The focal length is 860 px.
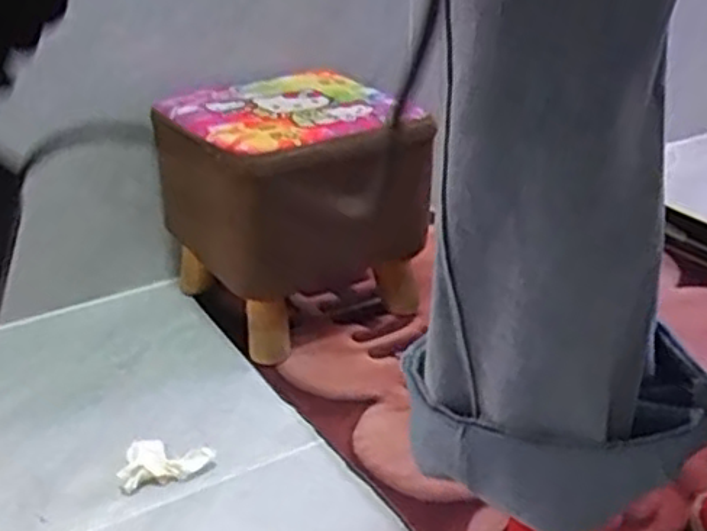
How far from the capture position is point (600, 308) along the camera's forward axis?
0.450 metres

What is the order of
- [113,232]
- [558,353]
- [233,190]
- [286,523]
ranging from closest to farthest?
[558,353], [286,523], [233,190], [113,232]

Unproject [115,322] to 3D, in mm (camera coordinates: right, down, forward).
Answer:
(-285, 69, 1016)

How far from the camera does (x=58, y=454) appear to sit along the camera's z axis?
80.5cm

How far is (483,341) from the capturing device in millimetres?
484

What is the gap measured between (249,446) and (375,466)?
0.401ft

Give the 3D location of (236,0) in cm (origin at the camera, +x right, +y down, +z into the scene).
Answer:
(-13.9, -31.4, 101.6)

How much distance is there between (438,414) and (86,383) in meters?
0.525

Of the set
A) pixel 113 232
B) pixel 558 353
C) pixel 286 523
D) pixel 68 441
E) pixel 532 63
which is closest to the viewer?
pixel 532 63

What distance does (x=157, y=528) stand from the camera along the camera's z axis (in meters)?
0.730

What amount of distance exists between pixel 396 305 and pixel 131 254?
0.334m

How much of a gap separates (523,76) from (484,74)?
1.8 centimetres

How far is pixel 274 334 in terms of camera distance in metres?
0.947

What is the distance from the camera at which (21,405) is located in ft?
2.860

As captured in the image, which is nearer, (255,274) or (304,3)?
(255,274)

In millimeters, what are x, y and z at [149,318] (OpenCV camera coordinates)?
(-250, 65, 1046)

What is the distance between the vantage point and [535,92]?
1.333ft

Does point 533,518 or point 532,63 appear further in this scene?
point 533,518

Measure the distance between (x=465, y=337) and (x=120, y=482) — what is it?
436 millimetres

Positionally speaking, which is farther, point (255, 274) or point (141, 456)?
point (255, 274)

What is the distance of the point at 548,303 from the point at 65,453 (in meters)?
0.545

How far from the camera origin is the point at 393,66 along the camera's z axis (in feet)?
3.902

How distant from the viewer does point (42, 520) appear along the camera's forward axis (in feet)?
2.413
